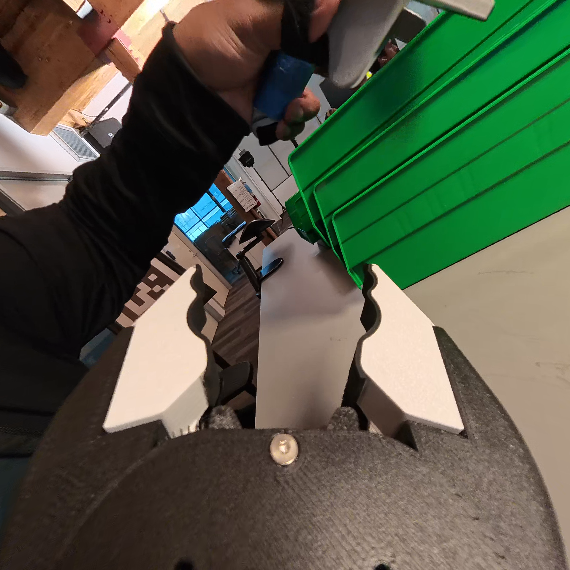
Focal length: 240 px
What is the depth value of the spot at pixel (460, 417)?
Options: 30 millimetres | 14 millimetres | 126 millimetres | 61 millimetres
61 millimetres
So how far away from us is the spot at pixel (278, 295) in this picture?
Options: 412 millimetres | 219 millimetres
412 millimetres
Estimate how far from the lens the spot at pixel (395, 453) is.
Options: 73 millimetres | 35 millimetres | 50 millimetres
50 millimetres
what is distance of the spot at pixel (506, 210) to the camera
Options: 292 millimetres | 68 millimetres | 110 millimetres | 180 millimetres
180 millimetres
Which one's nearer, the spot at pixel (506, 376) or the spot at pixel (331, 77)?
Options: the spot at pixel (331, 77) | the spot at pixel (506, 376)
the spot at pixel (506, 376)
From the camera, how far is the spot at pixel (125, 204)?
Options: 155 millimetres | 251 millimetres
251 millimetres
